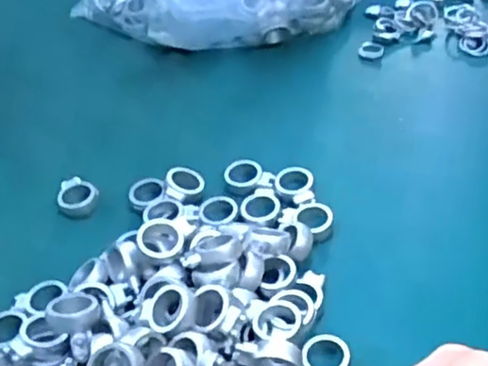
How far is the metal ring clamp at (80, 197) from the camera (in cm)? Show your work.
Endpoints: (56, 197), (98, 197)
Actual size: about 2.9 cm
Size in the image = 98 - 56 = 42 px
Focal length: about 670 px
Distance = focal length * actual size / size in the image = 670 * 2.9 / 42 = 46.3 cm
